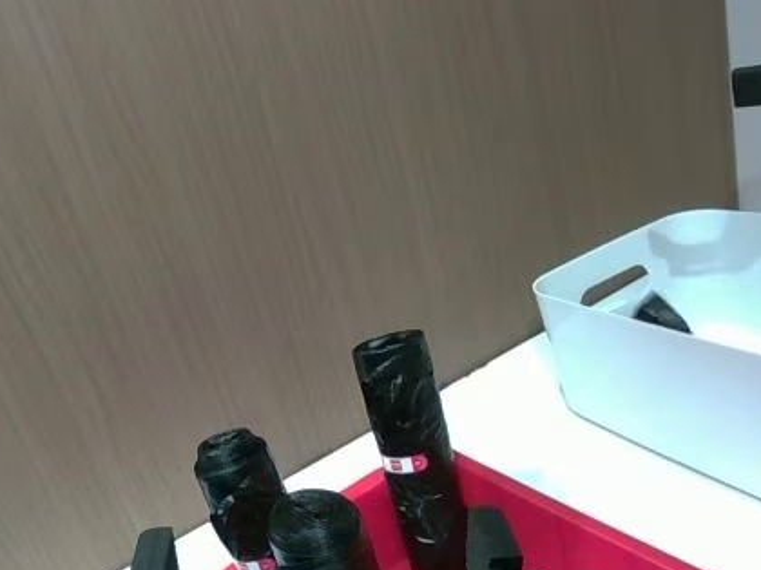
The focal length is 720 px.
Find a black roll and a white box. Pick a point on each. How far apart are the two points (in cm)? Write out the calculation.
Black roll: at (392, 362), depth ≈ 42.4 cm
White box: at (754, 399), depth ≈ 41.1 cm
Difference in the image plane ≈ 21.0 cm
Depth difference = 42.4 - 41.1 = 1.3 cm
Distance = √(difference in the image plane² + depth difference²) = √(21.0² + 1.3²) = 21.0 cm
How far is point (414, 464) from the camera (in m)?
0.437
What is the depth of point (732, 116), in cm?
82.6
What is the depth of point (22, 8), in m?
0.480
